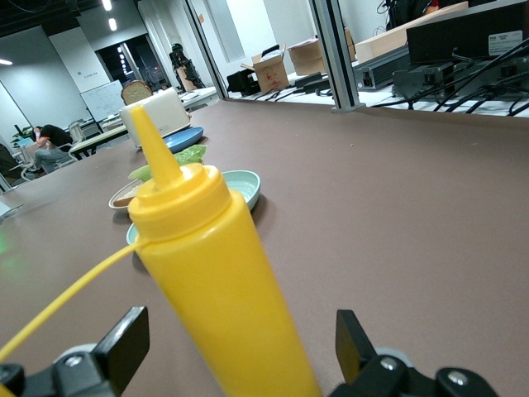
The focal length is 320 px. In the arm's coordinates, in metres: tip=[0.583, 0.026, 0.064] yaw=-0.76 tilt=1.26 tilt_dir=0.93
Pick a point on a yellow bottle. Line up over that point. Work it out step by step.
Yellow bottle: at (202, 254)
Spot straight below the gripper: (287, 395)
Error right in the image ~ 0.010 m (measured in the arm's xy plane; from this camera angle, the point appears left of the landing spot)
Error up in the image ~ -0.032 m (measured in the arm's xy plane; from this camera angle, the point appears above the landing spot)
Image right, in the arm's axes = (cos(yaw), sin(yaw)) = (cos(-0.76), sin(-0.76)) = (0.725, -0.689)
Image up, in the arm's axes = (-sin(yaw), cos(yaw)) = (0.689, 0.725)
Move = error right * image right + error up * image up = 0.010 * (0.725, -0.689) + (-0.032) * (0.689, 0.725) = (-0.015, -0.030) m
Goal = tip + move = (0.583, 0.026) + (-0.015, -0.030) = (0.568, -0.004) m
Length of the move = sqrt((-0.015)**2 + (-0.030)**2) = 0.034 m
Lined up already (within 0.02 m)? 0.034 >= 0.02, so no
